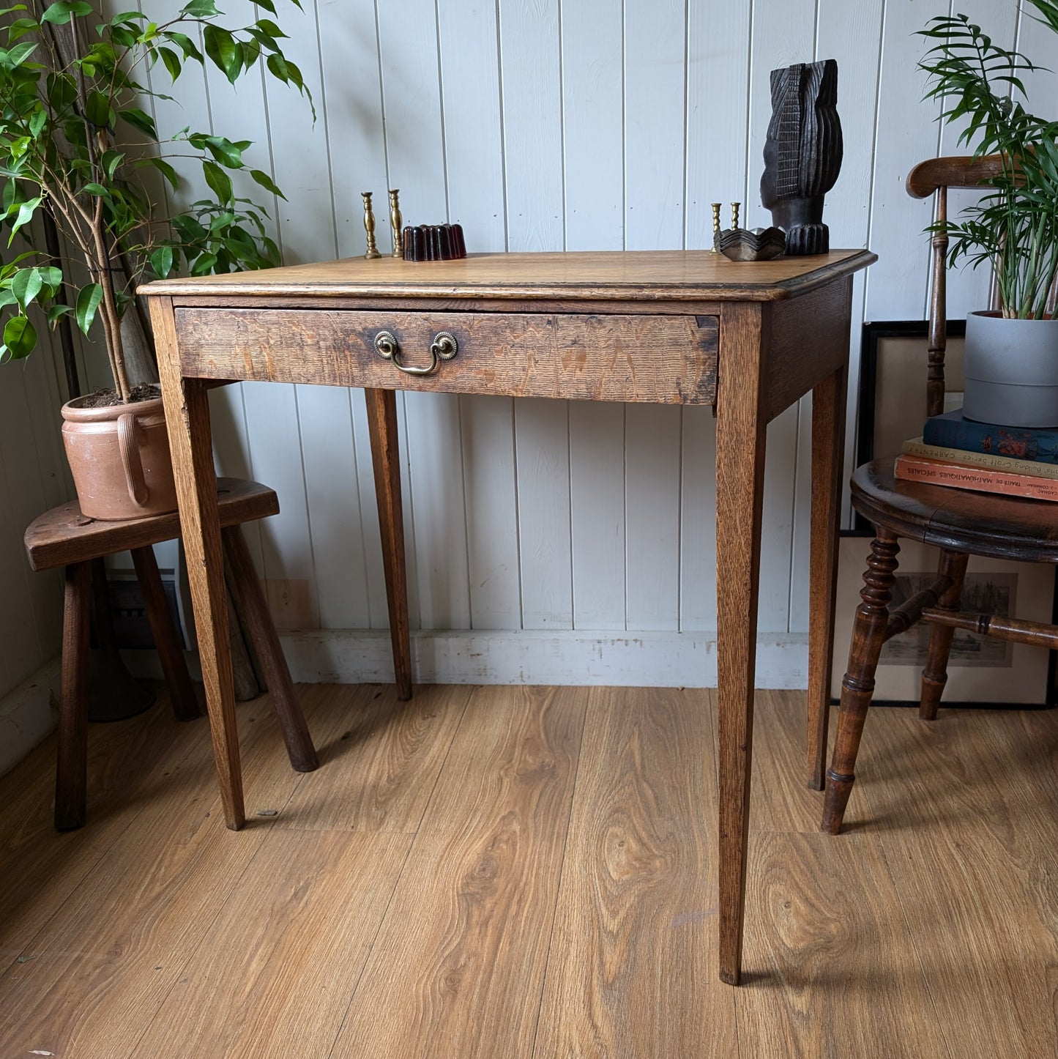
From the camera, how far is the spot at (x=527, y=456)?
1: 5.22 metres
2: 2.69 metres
2: 2.69 metres
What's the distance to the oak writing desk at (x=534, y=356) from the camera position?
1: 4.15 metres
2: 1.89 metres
2: 1.89 metres
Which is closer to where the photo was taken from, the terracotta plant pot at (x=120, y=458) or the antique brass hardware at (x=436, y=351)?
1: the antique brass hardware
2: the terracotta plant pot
1: the antique brass hardware
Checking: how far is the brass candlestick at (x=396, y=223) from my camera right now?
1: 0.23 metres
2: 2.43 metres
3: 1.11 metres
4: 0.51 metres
2: 2.43 metres
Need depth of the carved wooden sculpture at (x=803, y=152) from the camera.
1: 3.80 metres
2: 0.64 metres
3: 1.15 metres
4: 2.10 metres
4: 2.10 metres
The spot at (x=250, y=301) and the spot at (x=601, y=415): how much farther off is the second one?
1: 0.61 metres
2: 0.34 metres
1: 0.61 metres
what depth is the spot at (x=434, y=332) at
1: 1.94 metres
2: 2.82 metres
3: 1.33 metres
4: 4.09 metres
1: 1.94 metres
